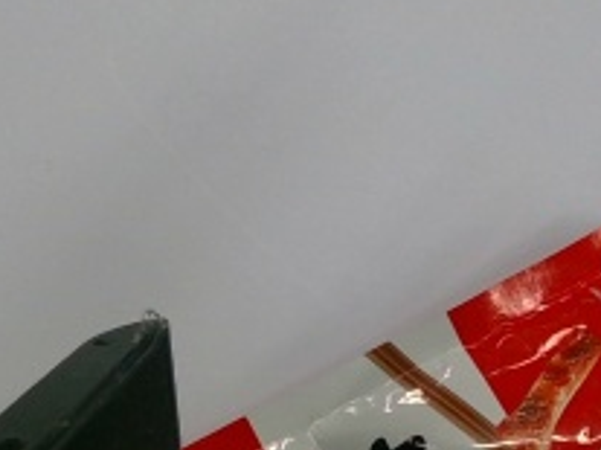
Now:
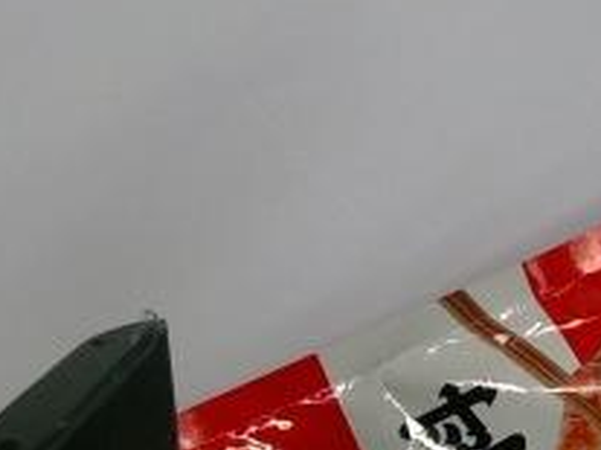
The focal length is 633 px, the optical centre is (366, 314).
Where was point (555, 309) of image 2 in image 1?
[482, 357]
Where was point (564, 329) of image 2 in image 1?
[490, 378]
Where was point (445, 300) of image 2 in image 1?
[373, 354]
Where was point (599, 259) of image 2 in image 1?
[526, 303]
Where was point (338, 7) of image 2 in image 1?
[263, 54]
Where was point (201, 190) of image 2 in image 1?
[132, 250]
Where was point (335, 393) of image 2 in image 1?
out of view
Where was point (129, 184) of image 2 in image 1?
[59, 248]
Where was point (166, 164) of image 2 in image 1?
[96, 225]
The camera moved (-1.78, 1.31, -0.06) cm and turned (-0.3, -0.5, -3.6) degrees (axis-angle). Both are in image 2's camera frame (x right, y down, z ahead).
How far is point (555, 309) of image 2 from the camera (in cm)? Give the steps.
Match in image 1: (482, 357)
Lens distortion: small
With the camera's turn undone = (482, 357) rotated by (0.3, 0.5, 3.6) degrees = (485, 361)
Shift in x = 485 - 555 = -70 px
Pixels from centre = 485 - 366 = 119 px
Depth = (focal length * move right - pixels from centre * move ahead) / shift = (633 * (-1.78) - 119 * (-0.06)) / (-70) = (-1126.74 - (-7.14)) / (-70) = -1119.6 / (-70) = 16.0 cm
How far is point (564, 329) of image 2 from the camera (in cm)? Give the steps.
Match in image 1: (490, 378)
Lens distortion: small
With the camera's turn undone = (490, 378) rotated by (0.3, 0.5, 3.6) degrees = (492, 383)
Shift in x = 492 - 564 = -72 px
Pixels from centre = 492 - 366 = 126 px
Depth = (focal length * move right - pixels from centre * move ahead) / shift = (633 * (-1.78) - 126 * (-0.06)) / (-72) = (-1126.74 - (-7.56)) / (-72) = -1119.18 / (-72) = 15.5 cm
